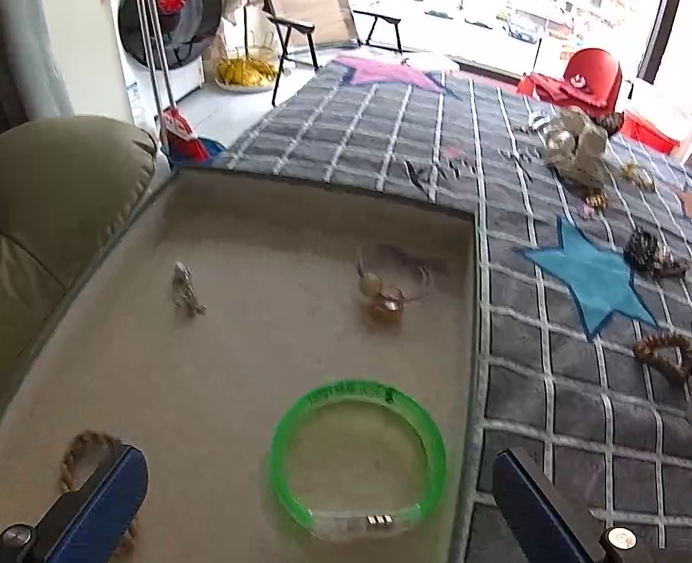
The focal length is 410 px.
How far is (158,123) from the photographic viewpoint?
1262 mm

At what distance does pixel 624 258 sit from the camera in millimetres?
307

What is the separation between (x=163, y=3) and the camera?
1249 millimetres

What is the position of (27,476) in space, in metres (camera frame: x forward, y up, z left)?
(0.143, -0.092, 0.158)

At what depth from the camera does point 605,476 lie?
17.7 cm

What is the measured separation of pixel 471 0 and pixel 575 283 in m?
2.112

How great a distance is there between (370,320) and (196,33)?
5.919 ft

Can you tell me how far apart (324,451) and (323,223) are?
0.501ft

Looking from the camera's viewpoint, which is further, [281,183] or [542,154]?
[542,154]

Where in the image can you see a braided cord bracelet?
(91,462)

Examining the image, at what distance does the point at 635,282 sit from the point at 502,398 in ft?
0.621

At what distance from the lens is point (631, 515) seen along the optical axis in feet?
0.524

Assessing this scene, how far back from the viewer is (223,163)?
345mm

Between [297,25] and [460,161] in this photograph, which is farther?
[297,25]

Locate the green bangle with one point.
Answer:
(358, 462)

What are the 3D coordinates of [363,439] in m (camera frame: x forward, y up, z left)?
(0.183, -0.073, -0.009)

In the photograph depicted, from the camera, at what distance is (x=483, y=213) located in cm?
32.0

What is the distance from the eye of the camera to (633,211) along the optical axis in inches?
14.45
